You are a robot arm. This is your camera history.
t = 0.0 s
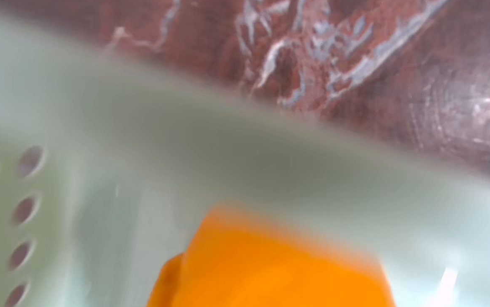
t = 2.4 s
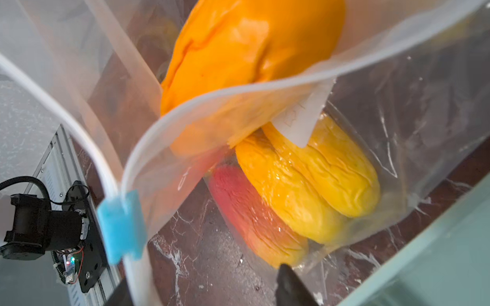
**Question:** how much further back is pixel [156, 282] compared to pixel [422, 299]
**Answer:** Around 141 mm

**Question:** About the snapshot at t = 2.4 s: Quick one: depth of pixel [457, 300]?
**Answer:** Around 216 mm

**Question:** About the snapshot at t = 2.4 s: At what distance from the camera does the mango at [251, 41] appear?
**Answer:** Around 98 mm

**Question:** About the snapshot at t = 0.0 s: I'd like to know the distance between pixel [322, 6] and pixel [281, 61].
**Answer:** Around 20 mm

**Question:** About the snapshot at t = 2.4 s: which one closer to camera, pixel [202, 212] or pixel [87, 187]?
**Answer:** Pixel [202, 212]

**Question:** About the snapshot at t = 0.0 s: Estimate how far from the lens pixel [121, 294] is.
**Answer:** Around 112 mm

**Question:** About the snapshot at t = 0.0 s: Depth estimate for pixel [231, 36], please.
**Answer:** Around 93 mm

